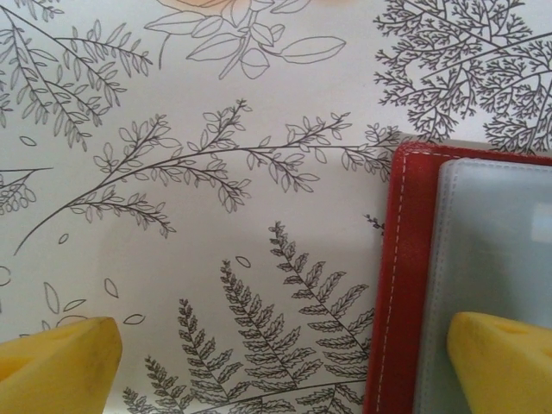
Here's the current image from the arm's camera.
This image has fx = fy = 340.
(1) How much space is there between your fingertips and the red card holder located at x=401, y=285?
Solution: 36 mm
